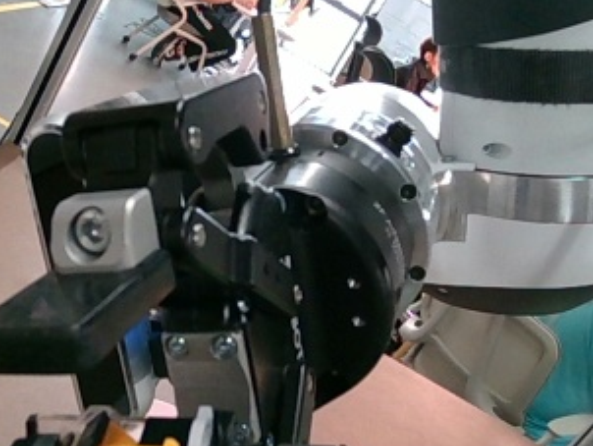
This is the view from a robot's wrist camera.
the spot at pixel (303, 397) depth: 10.2 inches
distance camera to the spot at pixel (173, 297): 8.5 inches
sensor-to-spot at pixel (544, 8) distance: 12.0 inches
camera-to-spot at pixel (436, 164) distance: 13.1 inches
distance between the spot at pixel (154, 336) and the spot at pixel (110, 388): 0.8 inches
